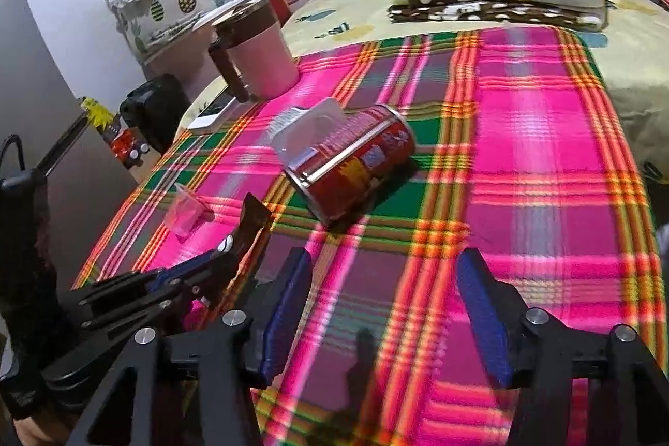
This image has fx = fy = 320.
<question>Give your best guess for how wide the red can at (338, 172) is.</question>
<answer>approximately 0.047 metres</answer>
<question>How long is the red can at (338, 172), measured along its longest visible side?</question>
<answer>approximately 0.084 metres</answer>
